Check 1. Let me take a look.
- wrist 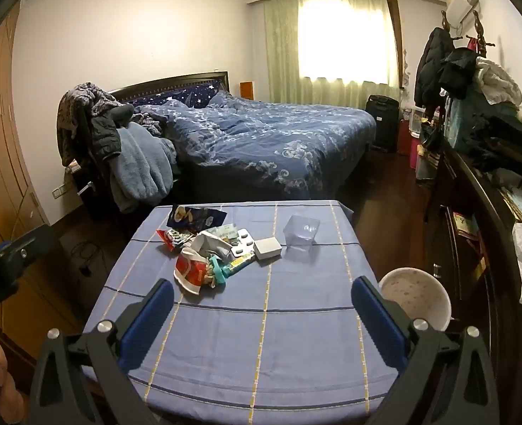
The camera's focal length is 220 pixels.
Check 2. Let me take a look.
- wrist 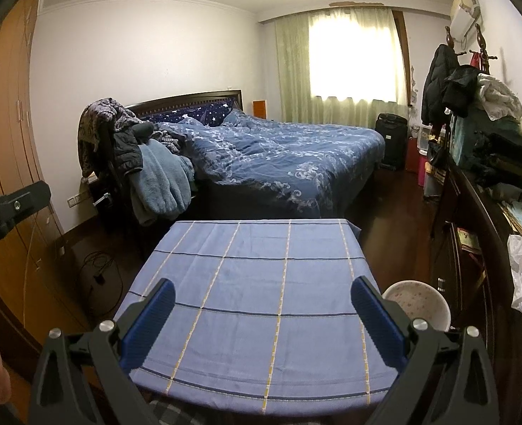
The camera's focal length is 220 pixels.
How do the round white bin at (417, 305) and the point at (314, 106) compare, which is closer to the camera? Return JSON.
{"estimate": "round white bin at (417, 305)"}
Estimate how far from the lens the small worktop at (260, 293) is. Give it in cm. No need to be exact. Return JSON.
{"estimate_cm": 43}
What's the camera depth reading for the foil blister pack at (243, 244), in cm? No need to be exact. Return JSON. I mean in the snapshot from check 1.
{"estimate_cm": 49}
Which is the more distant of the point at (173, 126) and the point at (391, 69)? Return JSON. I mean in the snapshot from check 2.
{"estimate": "point at (391, 69)"}
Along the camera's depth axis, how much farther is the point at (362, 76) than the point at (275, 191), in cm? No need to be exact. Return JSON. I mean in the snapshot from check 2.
{"estimate_cm": 162}
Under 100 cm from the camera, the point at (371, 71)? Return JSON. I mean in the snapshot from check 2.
{"estimate": false}
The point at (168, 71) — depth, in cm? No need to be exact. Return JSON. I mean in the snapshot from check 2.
{"estimate_cm": 205}
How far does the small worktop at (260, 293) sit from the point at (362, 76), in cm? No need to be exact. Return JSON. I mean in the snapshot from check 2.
{"estimate_cm": 330}
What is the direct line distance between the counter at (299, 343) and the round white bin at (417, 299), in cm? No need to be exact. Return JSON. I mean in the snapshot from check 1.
{"estimate_cm": 44}
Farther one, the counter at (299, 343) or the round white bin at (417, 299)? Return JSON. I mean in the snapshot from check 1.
{"estimate": "round white bin"}
